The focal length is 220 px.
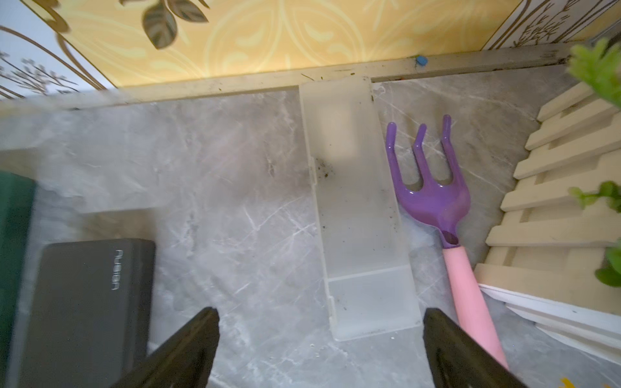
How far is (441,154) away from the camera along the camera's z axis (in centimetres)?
22.6

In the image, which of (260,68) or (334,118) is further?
(260,68)

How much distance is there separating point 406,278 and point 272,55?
25.3cm

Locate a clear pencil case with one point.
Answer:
(359,218)

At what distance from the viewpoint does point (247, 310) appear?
18.6 cm

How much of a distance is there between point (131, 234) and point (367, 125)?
0.245m

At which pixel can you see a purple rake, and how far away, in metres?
[433, 201], 0.206 metres

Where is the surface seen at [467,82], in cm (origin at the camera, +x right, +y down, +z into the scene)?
(17.7, -11.9, 24.9)

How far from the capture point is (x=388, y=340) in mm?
186

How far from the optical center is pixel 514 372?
185 millimetres

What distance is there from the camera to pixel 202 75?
0.249m

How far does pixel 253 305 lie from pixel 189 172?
0.427 ft

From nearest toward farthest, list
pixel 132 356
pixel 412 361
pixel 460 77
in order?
pixel 132 356, pixel 412 361, pixel 460 77

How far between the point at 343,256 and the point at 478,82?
0.242 meters

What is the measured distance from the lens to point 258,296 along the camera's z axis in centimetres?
18.9

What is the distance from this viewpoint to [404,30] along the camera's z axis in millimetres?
232

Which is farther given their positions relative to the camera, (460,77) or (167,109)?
(460,77)

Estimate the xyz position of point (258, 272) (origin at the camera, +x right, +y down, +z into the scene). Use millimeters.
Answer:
(-48, 64, 193)

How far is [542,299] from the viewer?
0.136 metres
